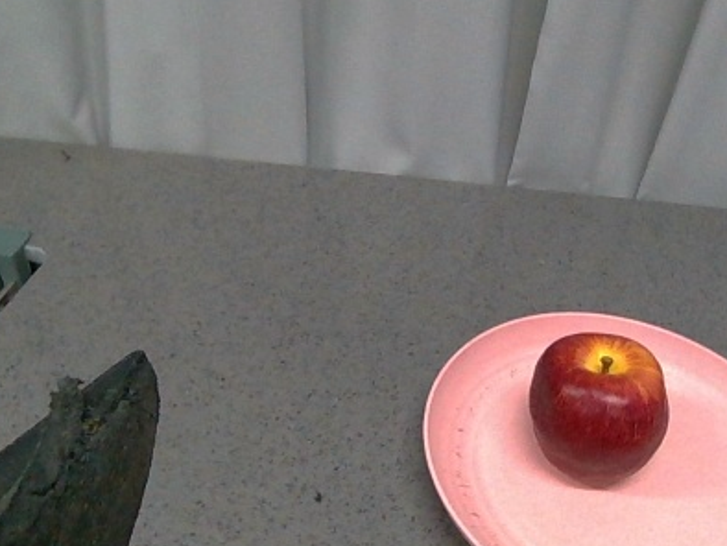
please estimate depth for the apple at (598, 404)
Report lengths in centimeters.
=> ~38.9 centimeters
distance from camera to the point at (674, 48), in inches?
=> ~25.5 inches
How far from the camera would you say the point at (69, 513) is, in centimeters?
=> ~7.8 centimeters
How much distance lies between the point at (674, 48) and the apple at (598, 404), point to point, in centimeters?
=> ~40.8 centimeters
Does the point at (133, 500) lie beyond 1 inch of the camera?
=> yes
